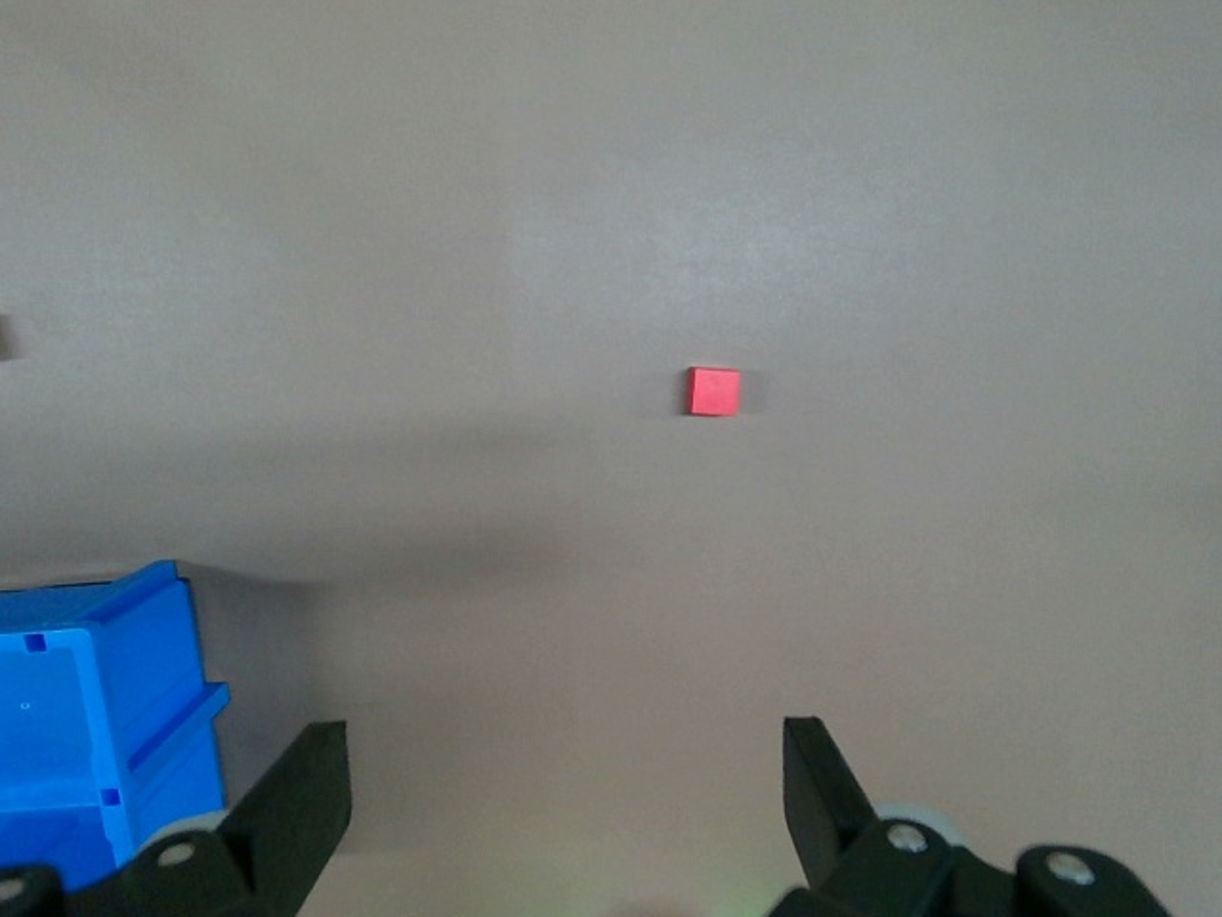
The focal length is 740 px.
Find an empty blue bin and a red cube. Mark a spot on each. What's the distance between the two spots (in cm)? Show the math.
Empty blue bin: pixel (96, 705), depth ~ 48.8 cm
Red cube: pixel (713, 394), depth ~ 58.2 cm
Offset across the image ~ 47.5 cm
Depth offset = 58.2 - 48.8 = 9.4 cm
Distance = sqrt(offset across the image**2 + depth offset**2) = sqrt(47.5**2 + 9.4**2) = 48.4 cm
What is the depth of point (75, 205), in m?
0.577
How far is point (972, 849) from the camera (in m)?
0.694
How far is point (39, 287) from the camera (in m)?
0.587
